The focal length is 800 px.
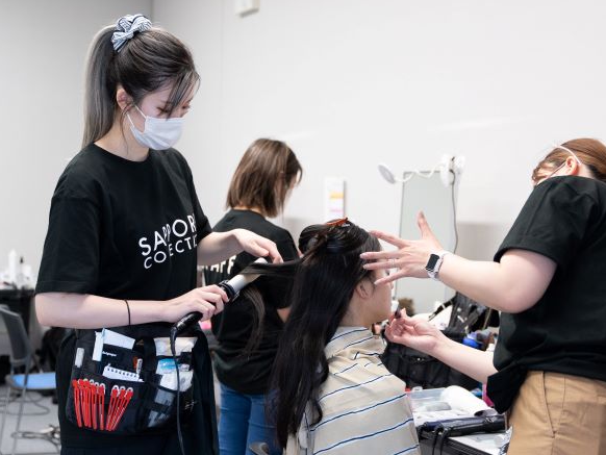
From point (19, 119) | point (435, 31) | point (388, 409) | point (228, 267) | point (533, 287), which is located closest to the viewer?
point (533, 287)

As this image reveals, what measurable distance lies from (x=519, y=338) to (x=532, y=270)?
15 cm

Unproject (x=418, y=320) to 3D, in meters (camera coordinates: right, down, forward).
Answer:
(0.27, 0.22, 1.92)

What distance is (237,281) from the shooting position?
5.77 feet

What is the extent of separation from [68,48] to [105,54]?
4674 mm

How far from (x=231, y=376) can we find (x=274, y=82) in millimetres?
2286

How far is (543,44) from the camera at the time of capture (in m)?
2.76

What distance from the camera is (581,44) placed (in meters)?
2.63

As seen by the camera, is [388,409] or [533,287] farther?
[388,409]

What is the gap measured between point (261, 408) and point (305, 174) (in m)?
1.93

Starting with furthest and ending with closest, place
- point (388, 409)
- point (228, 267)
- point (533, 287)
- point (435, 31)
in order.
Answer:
1. point (435, 31)
2. point (228, 267)
3. point (388, 409)
4. point (533, 287)

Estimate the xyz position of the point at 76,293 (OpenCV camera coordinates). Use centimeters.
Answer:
(-42, 12, 150)

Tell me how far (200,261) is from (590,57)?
4.88ft

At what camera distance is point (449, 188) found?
3041mm

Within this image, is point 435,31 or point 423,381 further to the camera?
point 435,31

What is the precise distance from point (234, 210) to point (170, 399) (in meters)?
1.29

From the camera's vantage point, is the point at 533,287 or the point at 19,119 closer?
the point at 533,287

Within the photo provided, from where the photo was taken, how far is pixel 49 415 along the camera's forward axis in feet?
16.6

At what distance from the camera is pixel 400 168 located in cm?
346

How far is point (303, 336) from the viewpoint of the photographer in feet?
5.90

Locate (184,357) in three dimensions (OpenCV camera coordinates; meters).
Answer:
(-0.24, 0.27, 1.65)

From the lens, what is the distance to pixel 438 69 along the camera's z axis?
3235 millimetres

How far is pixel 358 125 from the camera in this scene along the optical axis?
12.3 ft
